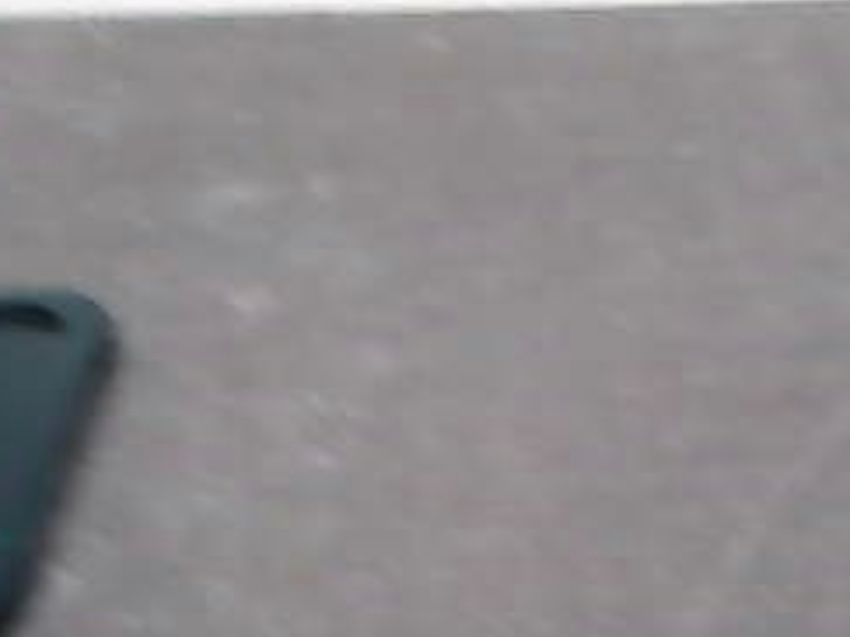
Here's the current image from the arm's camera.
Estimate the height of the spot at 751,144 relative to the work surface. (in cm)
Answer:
About 0.0cm.
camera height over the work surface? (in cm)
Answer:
About 21.3cm.
